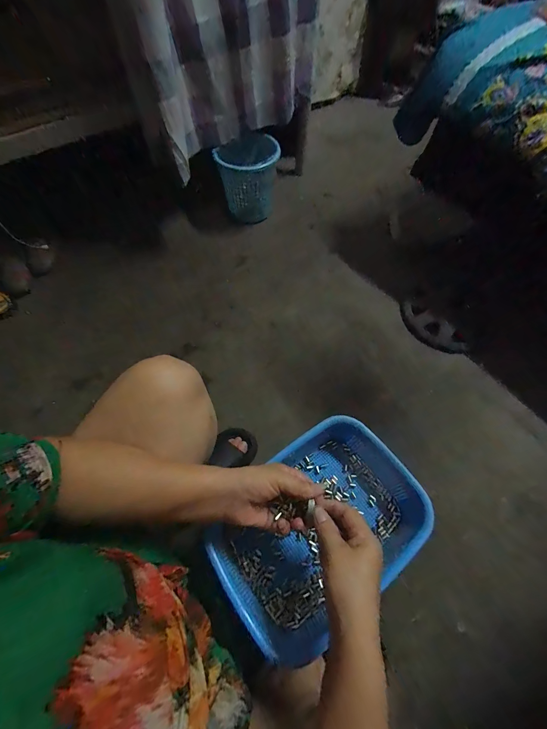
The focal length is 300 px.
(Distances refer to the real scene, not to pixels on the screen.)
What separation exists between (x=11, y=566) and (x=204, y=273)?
3.540ft

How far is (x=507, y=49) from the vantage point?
667 mm

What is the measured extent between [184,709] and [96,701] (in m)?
0.135

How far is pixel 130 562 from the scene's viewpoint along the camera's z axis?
34.7cm

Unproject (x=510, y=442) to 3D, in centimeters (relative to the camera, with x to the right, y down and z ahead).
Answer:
(64.5, 21.2, 81.6)

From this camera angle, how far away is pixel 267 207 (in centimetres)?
116.1

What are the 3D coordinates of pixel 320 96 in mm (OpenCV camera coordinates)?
(239, -1363, 1526)

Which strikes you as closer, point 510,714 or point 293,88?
point 510,714

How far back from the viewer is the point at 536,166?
0.692 metres

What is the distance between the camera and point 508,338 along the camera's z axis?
2.796 feet

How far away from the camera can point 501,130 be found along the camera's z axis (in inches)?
27.97

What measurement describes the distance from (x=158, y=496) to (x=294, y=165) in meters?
1.375

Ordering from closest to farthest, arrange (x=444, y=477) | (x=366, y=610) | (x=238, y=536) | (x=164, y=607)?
(x=366, y=610), (x=164, y=607), (x=238, y=536), (x=444, y=477)

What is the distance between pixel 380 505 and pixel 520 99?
92.1 cm

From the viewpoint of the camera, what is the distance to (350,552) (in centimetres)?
31.0

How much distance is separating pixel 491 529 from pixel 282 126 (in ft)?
4.597

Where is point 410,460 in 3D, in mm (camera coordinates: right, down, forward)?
(416, 293, 914)

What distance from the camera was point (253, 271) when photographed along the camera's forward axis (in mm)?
1146

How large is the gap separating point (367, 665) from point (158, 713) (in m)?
0.177

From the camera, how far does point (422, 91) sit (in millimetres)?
865

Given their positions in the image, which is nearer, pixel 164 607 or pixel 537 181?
pixel 164 607

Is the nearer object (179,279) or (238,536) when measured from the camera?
(238,536)

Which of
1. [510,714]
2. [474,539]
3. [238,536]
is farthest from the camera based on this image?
[474,539]
